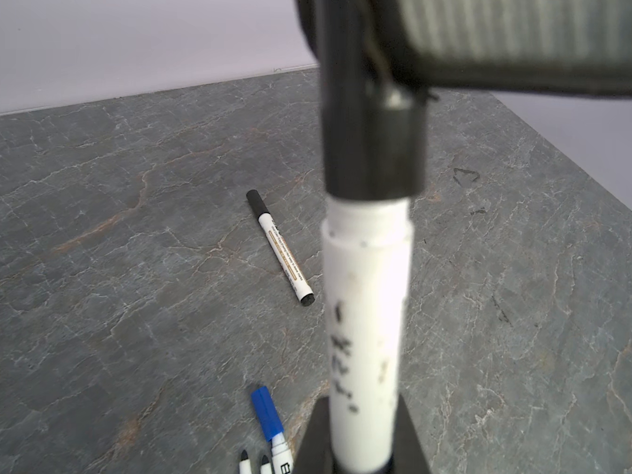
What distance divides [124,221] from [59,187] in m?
0.076

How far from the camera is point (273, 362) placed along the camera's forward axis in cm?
27.2

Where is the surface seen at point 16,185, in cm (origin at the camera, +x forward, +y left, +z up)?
(34.1, 28.4, 4.6)

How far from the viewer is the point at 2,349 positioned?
262mm

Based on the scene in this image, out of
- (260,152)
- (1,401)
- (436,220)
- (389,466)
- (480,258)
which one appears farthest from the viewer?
(260,152)

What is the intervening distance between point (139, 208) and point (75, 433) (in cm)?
18.5

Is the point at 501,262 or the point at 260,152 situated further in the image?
the point at 260,152

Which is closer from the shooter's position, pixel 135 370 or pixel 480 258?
pixel 135 370

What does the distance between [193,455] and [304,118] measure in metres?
0.383

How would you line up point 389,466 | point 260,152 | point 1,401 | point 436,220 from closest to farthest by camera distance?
point 389,466
point 1,401
point 436,220
point 260,152

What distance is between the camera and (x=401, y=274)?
0.159ft

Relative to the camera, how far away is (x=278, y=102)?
0.471 m

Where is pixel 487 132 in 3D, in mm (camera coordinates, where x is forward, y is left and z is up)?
(509, -294, 167)

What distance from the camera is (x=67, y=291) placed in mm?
289

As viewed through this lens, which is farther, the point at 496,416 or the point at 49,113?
the point at 49,113

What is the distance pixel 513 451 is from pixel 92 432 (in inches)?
12.68

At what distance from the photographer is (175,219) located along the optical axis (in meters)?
0.340

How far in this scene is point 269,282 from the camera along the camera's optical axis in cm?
31.2

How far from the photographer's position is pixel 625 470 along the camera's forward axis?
0.249 m

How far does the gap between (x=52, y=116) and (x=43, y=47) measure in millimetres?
69

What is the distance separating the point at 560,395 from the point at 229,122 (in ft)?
1.546

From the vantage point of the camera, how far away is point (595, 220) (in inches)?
16.69

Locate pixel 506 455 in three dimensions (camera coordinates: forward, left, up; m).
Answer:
(0.249, -0.160, -0.171)
